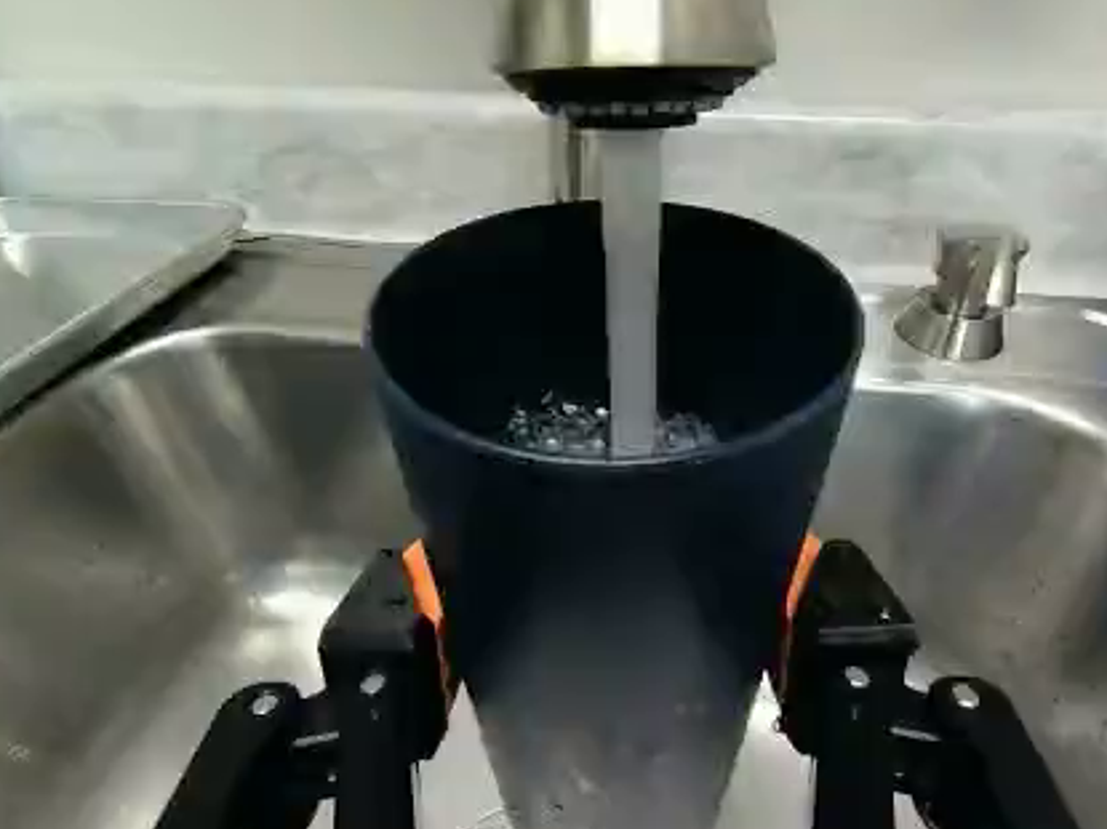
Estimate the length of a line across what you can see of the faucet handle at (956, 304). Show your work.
Real span: about 6.9 cm
Edge pixels: (942, 359), (977, 225)
Span in pixels = sqrt((977 - 942)^2 + (359 - 225)^2) = 138 px
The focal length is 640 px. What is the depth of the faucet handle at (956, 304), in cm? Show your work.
Depth = focal length * real span / span in pixels = 640 * 6.9 / 138 = 32.0 cm
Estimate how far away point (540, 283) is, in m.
0.146
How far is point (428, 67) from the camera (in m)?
0.414
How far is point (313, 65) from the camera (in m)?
0.424
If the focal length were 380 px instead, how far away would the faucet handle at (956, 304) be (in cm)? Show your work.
Depth = focal length * real span / span in pixels = 380 * 6.9 / 138 = 19.0 cm
